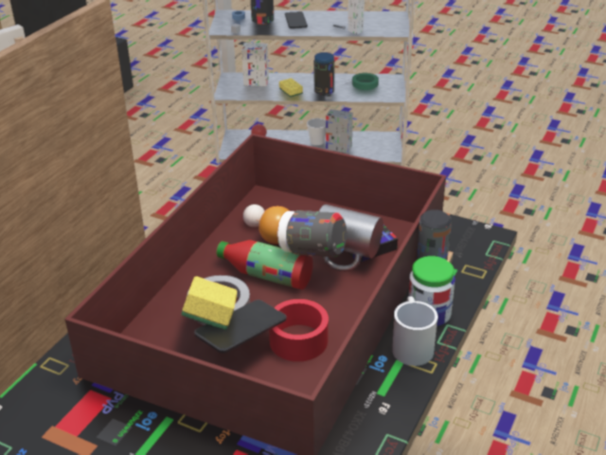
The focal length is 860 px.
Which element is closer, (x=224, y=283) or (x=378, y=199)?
(x=224, y=283)

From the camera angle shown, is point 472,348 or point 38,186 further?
point 472,348

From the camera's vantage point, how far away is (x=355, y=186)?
1657 millimetres

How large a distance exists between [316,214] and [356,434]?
14.98 inches

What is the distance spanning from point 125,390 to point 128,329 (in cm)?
14.3

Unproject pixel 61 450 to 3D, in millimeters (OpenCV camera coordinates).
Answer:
(-342, 316, 1214)

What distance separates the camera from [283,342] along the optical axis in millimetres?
1331

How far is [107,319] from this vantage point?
1.358 m

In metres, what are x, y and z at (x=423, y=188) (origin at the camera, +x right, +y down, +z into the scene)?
(0.224, -0.073, 1.593)

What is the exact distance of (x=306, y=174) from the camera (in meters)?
1.693

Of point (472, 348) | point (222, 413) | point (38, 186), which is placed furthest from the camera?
point (472, 348)

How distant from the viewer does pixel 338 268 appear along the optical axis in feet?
5.003

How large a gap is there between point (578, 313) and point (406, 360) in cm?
157.4

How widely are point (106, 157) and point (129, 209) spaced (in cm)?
17.6

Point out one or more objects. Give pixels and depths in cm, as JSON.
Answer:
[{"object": "ball", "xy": [253, 215], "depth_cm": 161.5}, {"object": "phone", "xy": [241, 326], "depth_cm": 131.3}, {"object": "jar", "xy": [434, 285], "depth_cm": 135.8}]

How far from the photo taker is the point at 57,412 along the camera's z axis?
4.172 ft

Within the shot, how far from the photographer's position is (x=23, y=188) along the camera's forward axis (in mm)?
1712

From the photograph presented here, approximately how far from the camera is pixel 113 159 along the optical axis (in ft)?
6.419
